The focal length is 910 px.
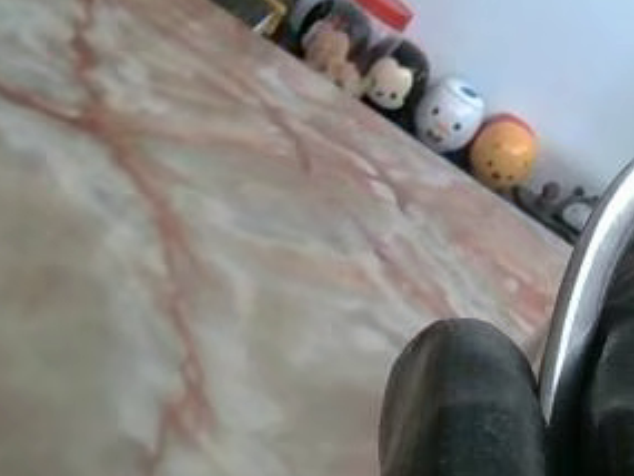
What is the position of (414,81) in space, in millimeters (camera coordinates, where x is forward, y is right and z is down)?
(1399, 152, -243)

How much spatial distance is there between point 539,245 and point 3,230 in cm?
49.3

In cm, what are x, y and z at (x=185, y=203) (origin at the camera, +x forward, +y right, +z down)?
(48.0, -6.5, -1.7)

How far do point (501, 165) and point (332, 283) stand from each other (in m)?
0.966

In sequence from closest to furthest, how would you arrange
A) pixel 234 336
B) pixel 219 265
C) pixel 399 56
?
pixel 234 336 < pixel 219 265 < pixel 399 56

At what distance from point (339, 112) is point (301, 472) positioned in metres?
0.445

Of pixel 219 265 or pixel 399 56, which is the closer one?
pixel 219 265

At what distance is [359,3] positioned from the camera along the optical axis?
49.81 inches

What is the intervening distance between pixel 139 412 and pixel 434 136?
3.678ft

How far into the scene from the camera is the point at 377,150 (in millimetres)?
728

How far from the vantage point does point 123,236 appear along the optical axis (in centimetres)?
42.4

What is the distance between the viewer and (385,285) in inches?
20.89

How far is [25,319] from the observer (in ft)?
1.126

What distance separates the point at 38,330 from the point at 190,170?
18.9 cm

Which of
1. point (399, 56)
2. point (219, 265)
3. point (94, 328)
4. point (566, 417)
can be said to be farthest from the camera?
point (399, 56)

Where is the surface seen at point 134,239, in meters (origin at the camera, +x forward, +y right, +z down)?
(0.426, -0.081, 0.001)

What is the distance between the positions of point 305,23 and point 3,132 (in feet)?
3.233

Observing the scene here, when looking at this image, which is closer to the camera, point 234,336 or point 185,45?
point 234,336

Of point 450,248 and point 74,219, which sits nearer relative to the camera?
point 74,219

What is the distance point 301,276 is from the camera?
1.575 ft

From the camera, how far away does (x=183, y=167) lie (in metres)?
0.512

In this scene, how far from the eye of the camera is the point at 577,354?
8.7cm

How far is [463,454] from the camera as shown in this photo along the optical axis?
0.219ft
